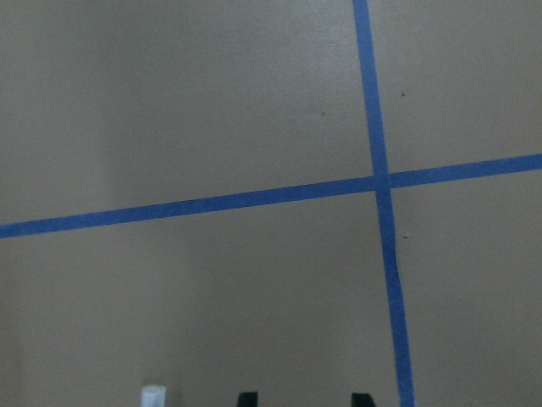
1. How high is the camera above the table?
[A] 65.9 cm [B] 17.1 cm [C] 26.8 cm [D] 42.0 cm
[C]
